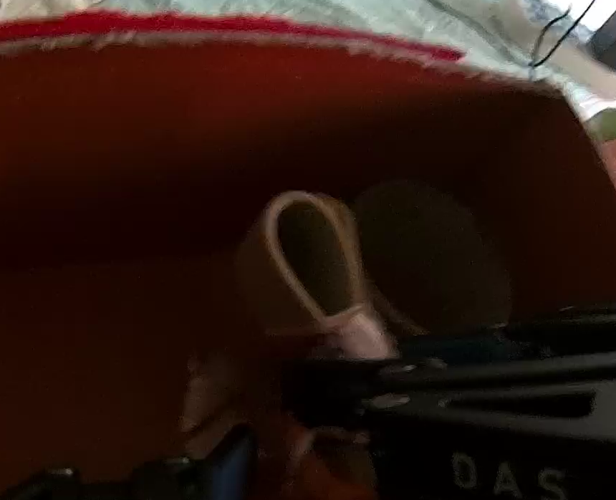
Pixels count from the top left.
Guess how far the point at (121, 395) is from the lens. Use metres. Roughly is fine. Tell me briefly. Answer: The distance between the lens and the point at (121, 395) is 0.21 m.
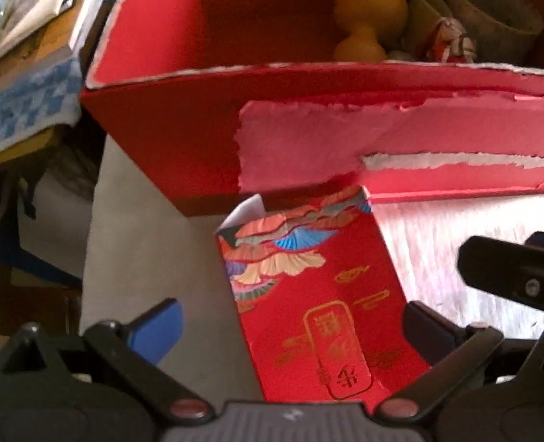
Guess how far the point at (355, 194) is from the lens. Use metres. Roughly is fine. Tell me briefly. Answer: The distance between the lens and the point at (355, 194) is 0.18 m.
